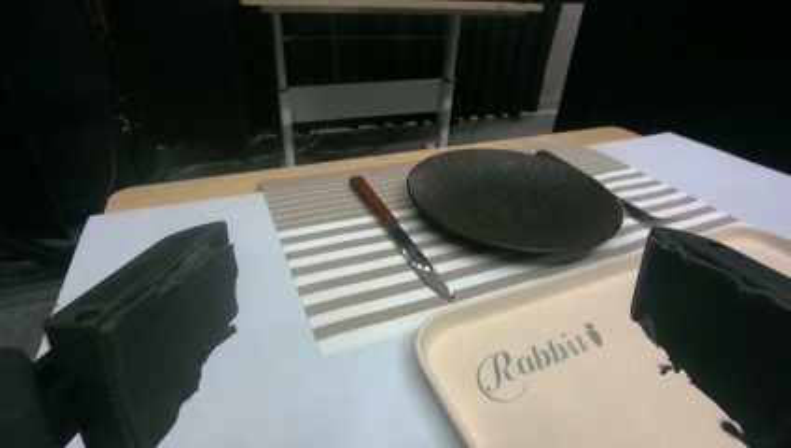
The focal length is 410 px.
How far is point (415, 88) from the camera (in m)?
1.846
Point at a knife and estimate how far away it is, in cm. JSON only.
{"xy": [418, 262], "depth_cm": 33.4}
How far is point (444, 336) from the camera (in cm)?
26.7
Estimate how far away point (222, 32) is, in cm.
141.7
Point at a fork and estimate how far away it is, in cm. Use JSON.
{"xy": [635, 210], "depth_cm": 42.9}
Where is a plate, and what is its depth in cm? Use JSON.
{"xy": [506, 198], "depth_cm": 42.0}
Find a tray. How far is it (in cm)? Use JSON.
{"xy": [540, 359], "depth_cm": 25.4}
